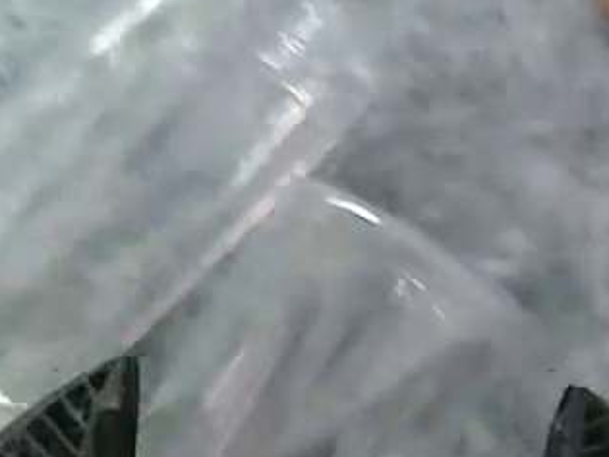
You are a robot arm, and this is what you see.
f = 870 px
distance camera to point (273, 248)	0.168 metres.
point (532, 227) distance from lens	0.164 metres.
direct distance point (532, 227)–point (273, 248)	0.048 metres.
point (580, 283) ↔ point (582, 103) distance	0.034 metres.
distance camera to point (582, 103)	0.167 metres.
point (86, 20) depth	0.181 metres.
